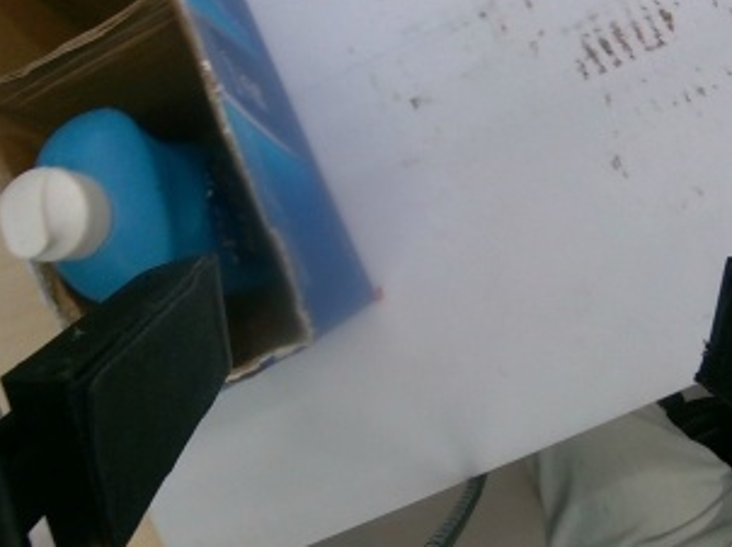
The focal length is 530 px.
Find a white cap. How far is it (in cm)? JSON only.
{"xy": [52, 214], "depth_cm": 17.2}
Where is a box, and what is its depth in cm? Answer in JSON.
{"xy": [262, 173], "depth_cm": 22.0}
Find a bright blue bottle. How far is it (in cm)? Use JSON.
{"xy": [124, 214], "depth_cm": 19.5}
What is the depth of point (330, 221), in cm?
33.6
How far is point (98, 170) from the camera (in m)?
0.195
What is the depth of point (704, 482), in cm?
50.7
